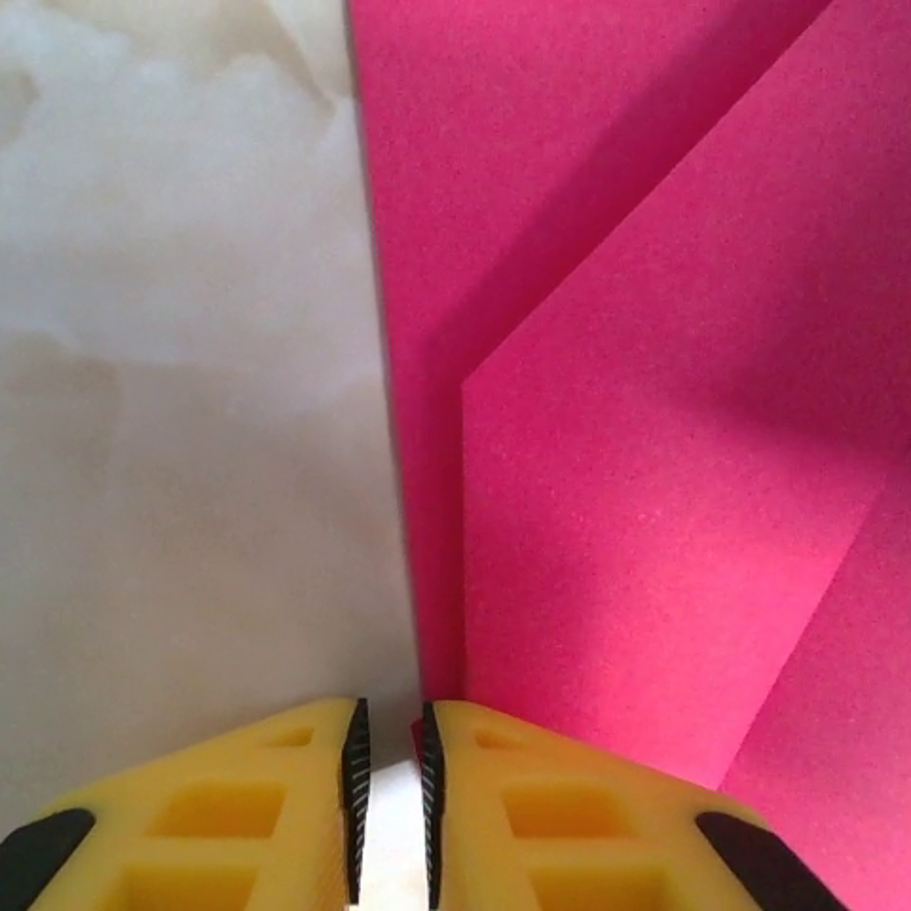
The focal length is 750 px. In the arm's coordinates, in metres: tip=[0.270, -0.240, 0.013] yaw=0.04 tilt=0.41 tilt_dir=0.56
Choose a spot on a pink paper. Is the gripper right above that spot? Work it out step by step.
Pink paper: pixel (526, 118)
Going straight down, the gripper lands at: (391, 727)
Error right in the image ≈ 0.014 m
Error up in the image ≈ 0.073 m
Image right, in the arm's axes = (cos(yaw), sin(yaw)) = (cos(0.04), sin(0.04)) = (0.999, 0.040)
Image up, in the arm's axes = (-sin(yaw), cos(yaw)) = (-0.040, 0.999)
Move = error right · image right + error up · image up = 0.014 · (0.999, 0.040) + 0.073 · (-0.040, 0.999) = (0.011, 0.073) m
Goal = tip + move = (0.270, -0.240) + (0.011, 0.073) = (0.281, -0.167) m
Length of the move = √(0.011² + 0.073²) = 0.074 m
Lined up (within 0.02 m)? 0.074 ≥ 0.02, so no
